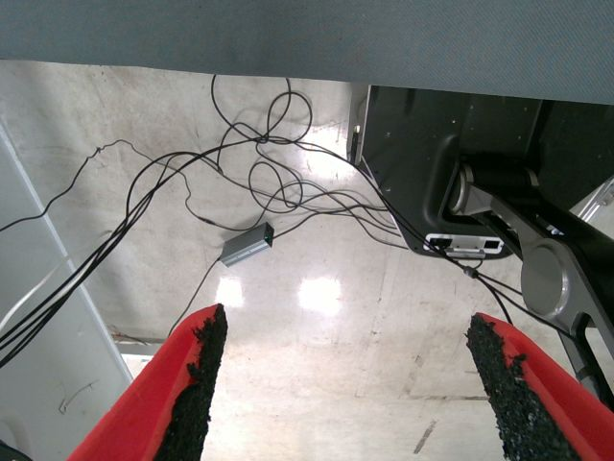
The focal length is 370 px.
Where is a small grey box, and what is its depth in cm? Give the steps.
Location: (254, 240)
Edges: (220, 257), (273, 231)
Size in the image = sqrt((273 - 220)^2 + (257 - 231)^2) = 59 px
Actual size: about 22.1 cm
Depth = focal length * actual size / size in the image = 370 * 22.1 / 59 = 138.6 cm
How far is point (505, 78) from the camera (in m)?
0.186
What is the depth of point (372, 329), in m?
1.825
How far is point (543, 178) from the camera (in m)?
0.882
